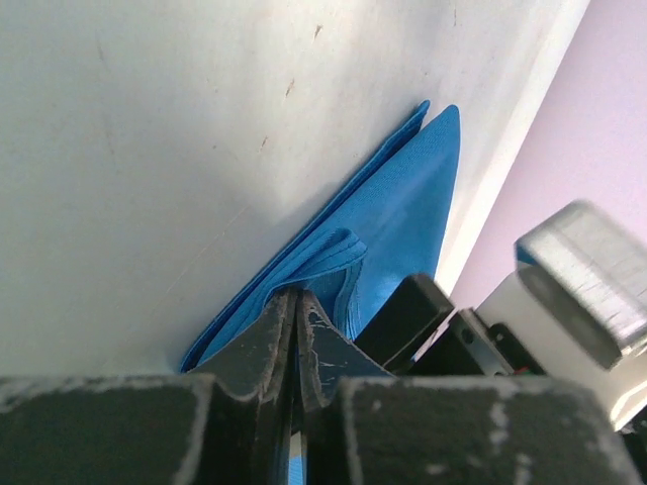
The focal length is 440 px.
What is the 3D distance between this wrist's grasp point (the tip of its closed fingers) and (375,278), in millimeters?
65

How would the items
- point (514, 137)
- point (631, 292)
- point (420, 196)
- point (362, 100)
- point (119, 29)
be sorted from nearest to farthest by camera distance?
point (119, 29)
point (631, 292)
point (362, 100)
point (420, 196)
point (514, 137)

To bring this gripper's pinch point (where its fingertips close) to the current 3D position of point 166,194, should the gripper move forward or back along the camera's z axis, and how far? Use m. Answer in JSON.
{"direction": "back", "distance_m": 0.063}

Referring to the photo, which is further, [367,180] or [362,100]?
[367,180]

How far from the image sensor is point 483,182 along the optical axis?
1.567 ft

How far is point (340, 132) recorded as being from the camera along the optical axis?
0.139 metres

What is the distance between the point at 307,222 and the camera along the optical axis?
0.489ft

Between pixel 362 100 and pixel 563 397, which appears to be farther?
pixel 362 100

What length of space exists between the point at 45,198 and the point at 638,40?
29.55 inches

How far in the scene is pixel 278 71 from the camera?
99 millimetres

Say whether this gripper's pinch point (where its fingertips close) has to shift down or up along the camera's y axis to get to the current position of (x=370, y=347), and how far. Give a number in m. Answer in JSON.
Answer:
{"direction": "down", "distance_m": 0.025}

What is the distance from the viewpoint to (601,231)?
0.124 m

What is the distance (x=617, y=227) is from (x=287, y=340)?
3.76 inches

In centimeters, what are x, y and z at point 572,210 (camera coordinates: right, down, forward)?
(7.1, -0.9, 12.8)

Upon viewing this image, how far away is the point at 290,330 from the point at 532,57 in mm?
390

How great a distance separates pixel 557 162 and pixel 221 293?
686 mm

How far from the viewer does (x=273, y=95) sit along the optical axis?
0.334ft

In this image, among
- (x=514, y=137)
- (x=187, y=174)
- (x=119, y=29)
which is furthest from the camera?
(x=514, y=137)

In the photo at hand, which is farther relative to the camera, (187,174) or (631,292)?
(631,292)

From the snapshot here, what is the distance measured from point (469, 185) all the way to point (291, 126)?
1.071 feet

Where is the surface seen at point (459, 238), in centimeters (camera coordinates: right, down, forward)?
(15.8, -0.4, 51.8)

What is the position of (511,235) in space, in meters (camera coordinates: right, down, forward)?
(0.308, -0.011, 0.734)

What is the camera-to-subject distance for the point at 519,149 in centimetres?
69.2

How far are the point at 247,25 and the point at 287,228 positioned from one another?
0.066 metres

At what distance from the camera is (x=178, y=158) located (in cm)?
8.5

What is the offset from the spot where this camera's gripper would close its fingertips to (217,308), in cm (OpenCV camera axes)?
(-2.0, 0.1, -2.6)

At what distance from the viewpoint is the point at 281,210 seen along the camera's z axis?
5.10 inches
